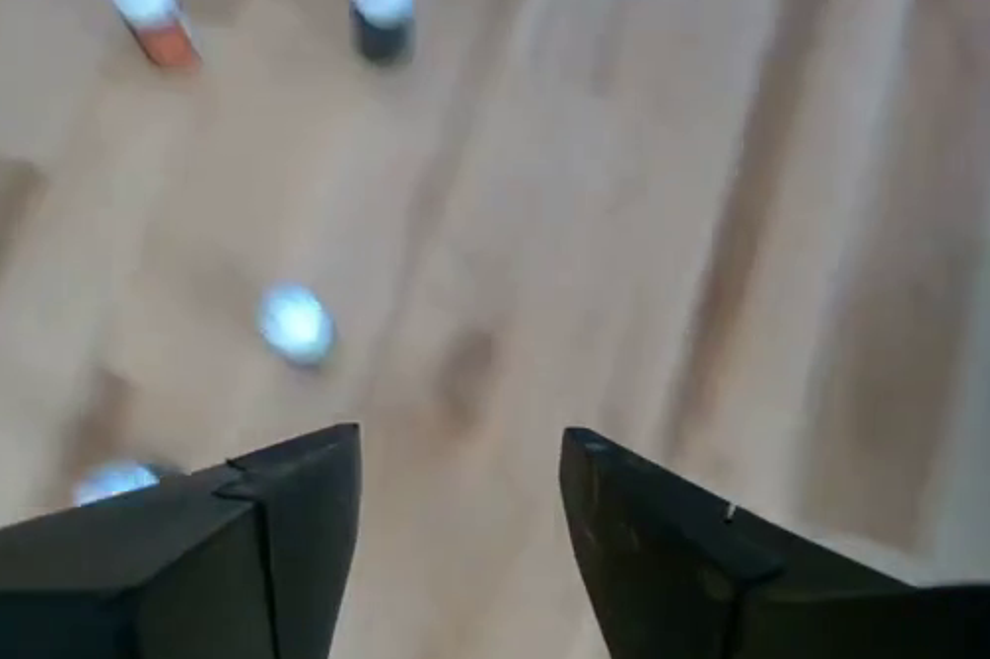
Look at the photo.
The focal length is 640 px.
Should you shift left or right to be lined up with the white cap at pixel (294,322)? Left
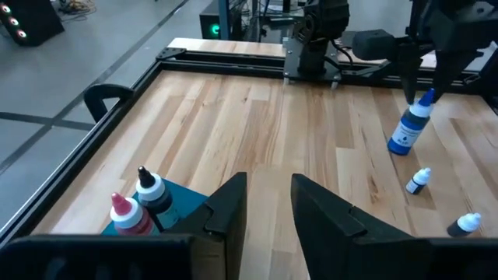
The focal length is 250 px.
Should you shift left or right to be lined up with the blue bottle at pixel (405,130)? Right
